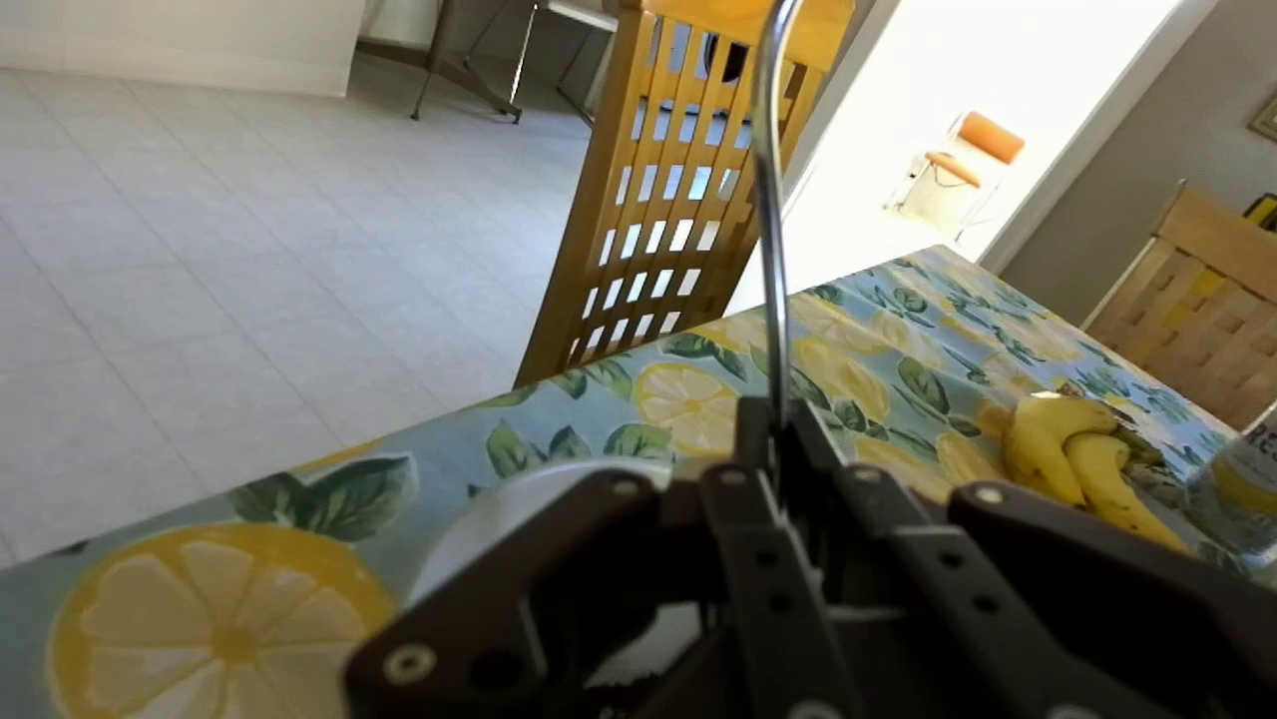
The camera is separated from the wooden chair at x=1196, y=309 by forty-six inches.
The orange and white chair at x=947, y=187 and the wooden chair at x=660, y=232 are one hundred sixty-nine inches apart.
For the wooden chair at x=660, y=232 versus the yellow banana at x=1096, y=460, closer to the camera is the yellow banana.
